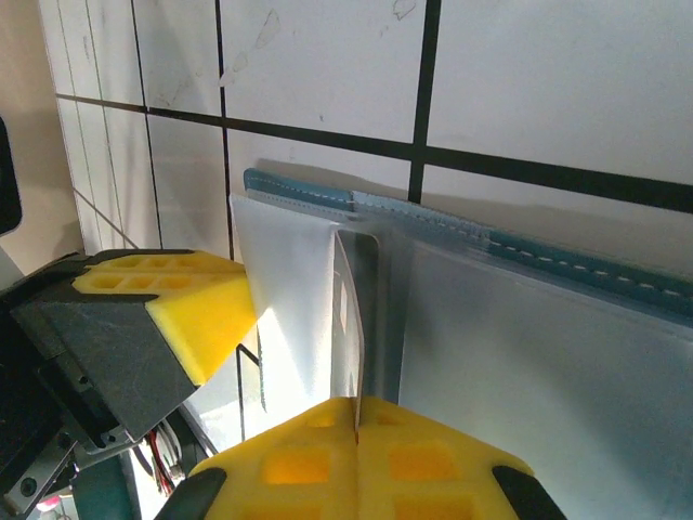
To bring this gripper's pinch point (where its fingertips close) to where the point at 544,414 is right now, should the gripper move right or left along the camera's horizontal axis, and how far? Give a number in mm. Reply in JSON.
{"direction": "right", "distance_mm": 34}

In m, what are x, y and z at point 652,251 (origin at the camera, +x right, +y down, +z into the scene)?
(0.047, -0.002, 0.065)

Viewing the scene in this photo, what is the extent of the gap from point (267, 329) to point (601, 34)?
0.407 feet

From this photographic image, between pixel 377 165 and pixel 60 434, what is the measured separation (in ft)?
0.485

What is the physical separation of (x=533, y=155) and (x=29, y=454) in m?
0.171

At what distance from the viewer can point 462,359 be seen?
90 millimetres

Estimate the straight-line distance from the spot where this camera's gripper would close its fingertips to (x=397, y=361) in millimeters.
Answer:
20

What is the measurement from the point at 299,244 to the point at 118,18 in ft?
0.693

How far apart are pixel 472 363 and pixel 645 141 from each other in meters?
0.050

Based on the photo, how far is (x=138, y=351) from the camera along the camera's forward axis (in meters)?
0.138

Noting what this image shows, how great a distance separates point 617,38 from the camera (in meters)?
0.063

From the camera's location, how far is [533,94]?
74mm

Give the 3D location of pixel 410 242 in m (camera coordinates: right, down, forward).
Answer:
(0.014, -0.005, 0.095)

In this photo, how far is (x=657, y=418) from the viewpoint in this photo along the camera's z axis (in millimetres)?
63

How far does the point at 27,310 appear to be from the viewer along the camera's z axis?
0.136 meters

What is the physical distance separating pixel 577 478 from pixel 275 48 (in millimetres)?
133

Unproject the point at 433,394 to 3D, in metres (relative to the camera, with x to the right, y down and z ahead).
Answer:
(0.020, 0.030, 0.099)

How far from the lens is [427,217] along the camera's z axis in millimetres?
97

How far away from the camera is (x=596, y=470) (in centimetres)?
7.2

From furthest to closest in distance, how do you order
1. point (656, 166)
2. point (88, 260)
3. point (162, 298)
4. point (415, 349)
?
1. point (88, 260)
2. point (162, 298)
3. point (415, 349)
4. point (656, 166)

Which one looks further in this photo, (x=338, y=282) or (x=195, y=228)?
(x=195, y=228)

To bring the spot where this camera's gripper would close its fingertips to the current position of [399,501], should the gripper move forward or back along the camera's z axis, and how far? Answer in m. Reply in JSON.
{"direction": "back", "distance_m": 0.036}

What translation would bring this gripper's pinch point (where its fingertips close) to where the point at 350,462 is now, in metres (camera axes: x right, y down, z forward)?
(-0.001, -0.004, -0.028)

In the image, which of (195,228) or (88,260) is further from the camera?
(195,228)

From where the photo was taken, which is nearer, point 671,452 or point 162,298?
point 671,452

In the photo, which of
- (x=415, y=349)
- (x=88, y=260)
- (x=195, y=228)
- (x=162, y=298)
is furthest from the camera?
(x=195, y=228)

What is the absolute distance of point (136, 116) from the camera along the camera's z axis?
0.249 meters
